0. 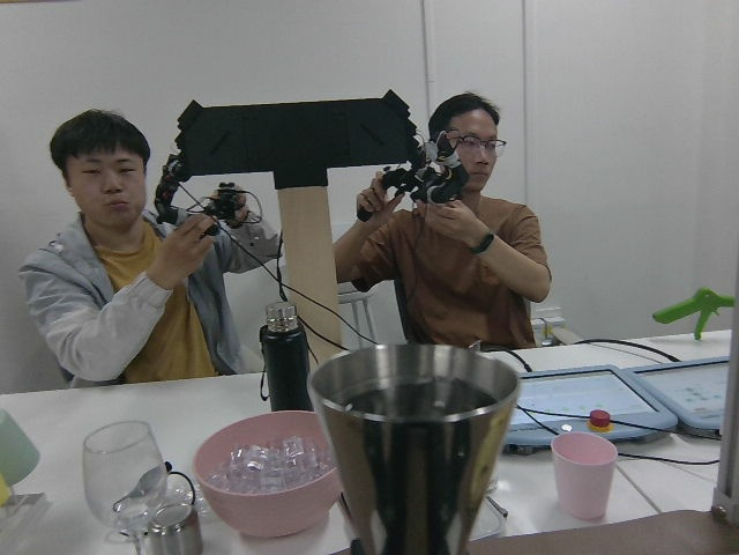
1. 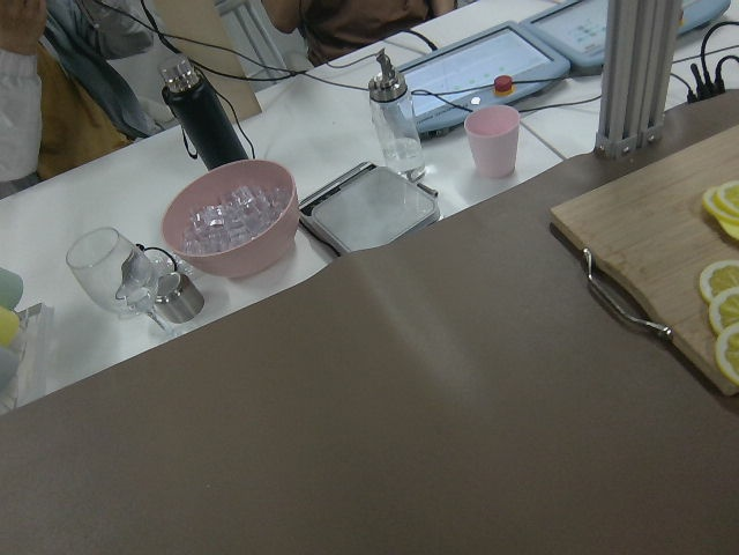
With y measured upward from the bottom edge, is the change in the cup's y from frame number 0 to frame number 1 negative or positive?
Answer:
positive
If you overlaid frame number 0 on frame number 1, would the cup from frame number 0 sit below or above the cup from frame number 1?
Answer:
below
